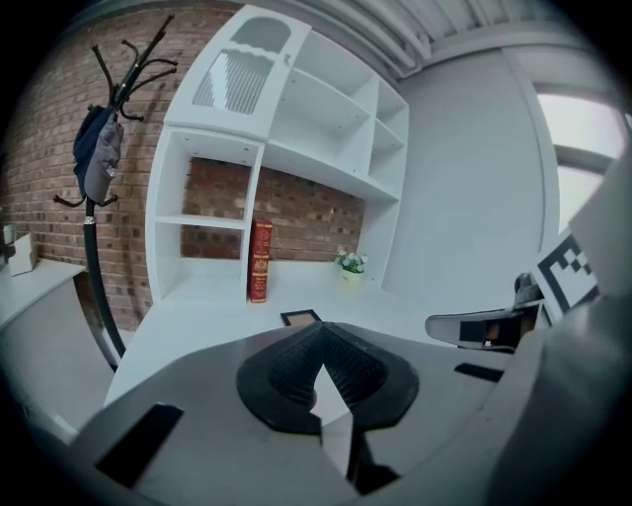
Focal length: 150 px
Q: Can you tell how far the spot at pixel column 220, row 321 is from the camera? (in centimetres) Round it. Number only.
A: 34
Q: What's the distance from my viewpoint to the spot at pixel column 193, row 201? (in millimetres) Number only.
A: 525
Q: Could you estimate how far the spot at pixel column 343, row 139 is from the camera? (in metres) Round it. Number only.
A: 0.67
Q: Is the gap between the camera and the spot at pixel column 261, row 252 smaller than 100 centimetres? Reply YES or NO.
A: YES
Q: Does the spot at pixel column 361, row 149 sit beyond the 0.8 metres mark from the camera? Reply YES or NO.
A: NO
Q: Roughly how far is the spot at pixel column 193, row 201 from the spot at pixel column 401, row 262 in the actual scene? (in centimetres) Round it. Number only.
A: 129
